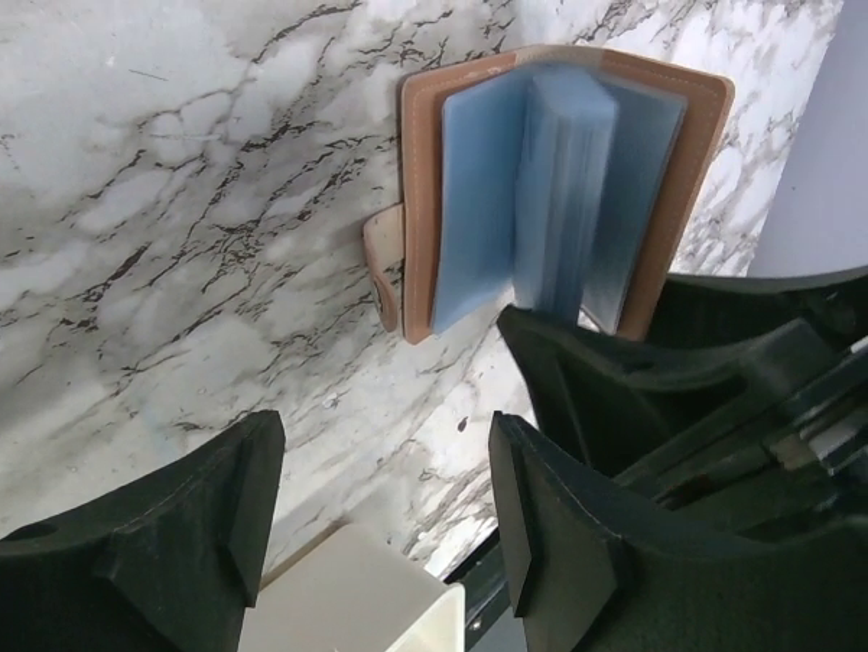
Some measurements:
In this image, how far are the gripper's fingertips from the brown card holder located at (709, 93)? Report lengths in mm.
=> 139
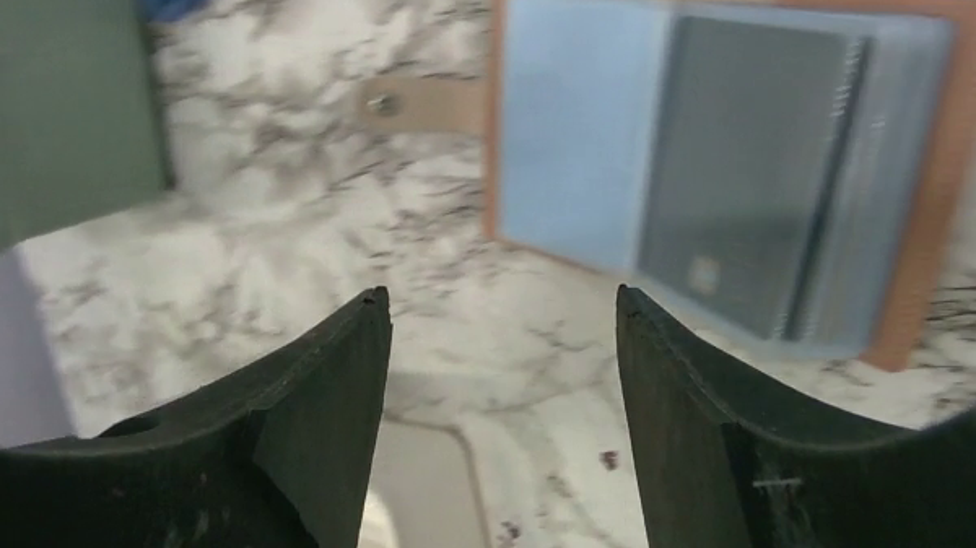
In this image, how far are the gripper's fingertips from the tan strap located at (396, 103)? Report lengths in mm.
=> 162
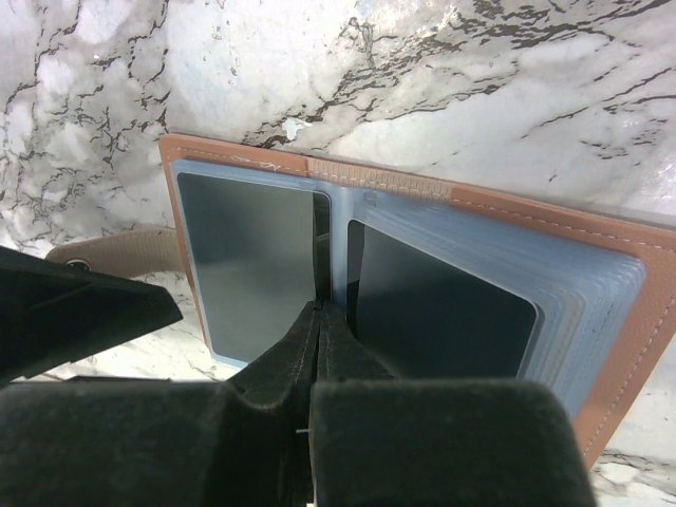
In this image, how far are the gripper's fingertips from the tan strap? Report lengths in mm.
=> 88
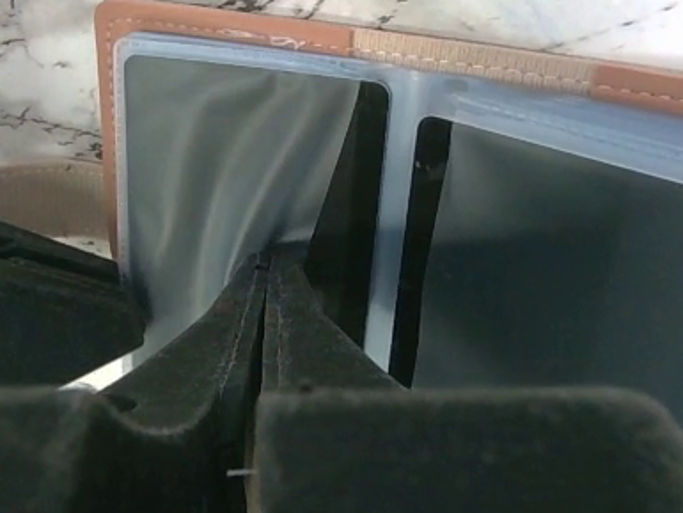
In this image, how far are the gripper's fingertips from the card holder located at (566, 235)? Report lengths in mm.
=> 64
